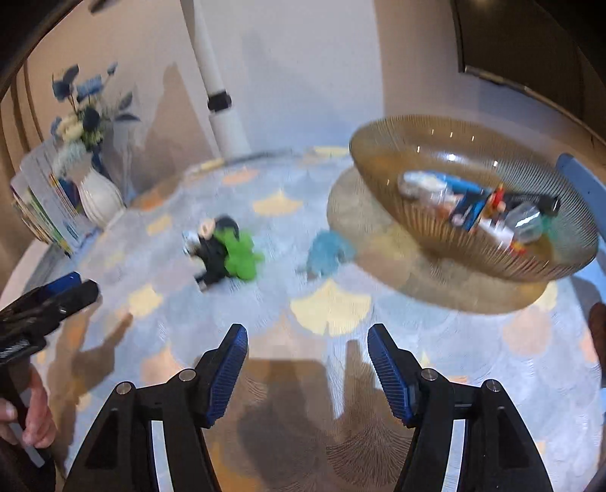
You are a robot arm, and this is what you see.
From this vantage point, how far off is pixel (330, 73)?
(1) 54.1 centimeters
(2) 27.4 centimeters
Answer:
2
Determine the distance from pixel (192, 180) to pixel (383, 91).
(1) 17.0 centimeters
(2) 34.6 centimeters
Answer:
2
Is pixel (155, 194) nearer the camera than pixel (390, 147), or is it the reverse?
(1) pixel (390, 147)
(2) pixel (155, 194)
Answer:
1
What's the depth of pixel (206, 142) in this frame?
(1) 122.3 centimeters
(2) 68.0 centimeters
(3) 37.8 centimeters
Answer:
3
How far from pixel (206, 142) is pixel (213, 299)?
(1) 35.4 centimeters
(2) 59.9 centimeters
(3) 172.1 centimeters
(4) 101.6 centimeters
Answer:
1
Farther one, pixel (383, 91) or pixel (213, 299)?
(1) pixel (213, 299)
(2) pixel (383, 91)
Answer:
2
